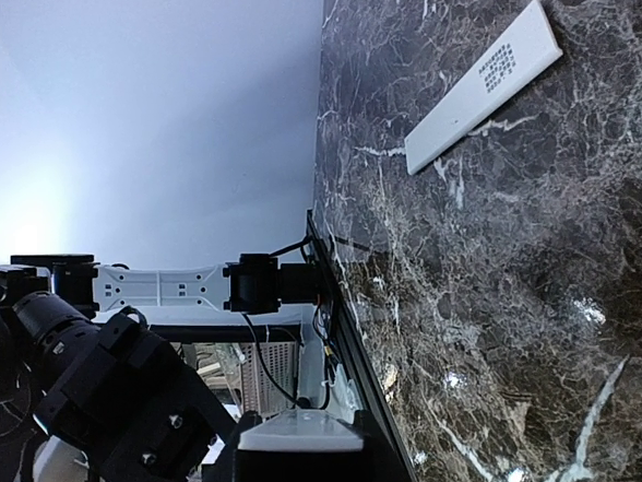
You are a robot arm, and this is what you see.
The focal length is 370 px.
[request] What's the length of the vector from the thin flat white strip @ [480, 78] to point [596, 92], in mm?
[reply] 68 millimetres.
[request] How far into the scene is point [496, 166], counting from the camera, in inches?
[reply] 6.3 inches.
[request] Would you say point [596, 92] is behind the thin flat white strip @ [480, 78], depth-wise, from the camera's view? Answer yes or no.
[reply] No.
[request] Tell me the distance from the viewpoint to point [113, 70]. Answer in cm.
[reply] 57.6 centimetres.
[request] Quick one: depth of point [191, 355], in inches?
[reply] 39.4 inches.
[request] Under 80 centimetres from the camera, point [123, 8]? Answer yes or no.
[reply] Yes.
